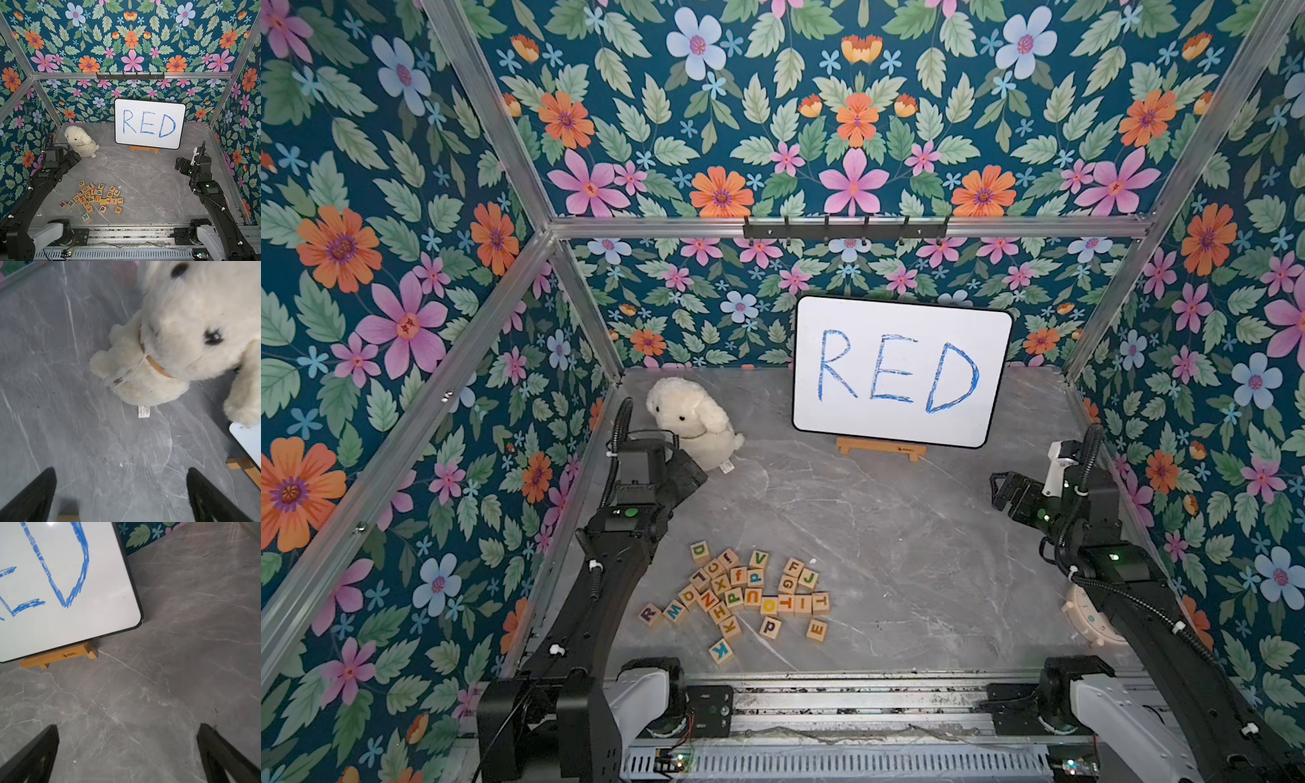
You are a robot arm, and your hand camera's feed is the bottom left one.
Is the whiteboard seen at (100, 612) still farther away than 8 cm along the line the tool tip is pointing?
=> yep
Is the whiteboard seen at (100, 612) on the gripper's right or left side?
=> Left, as far as I can tell.
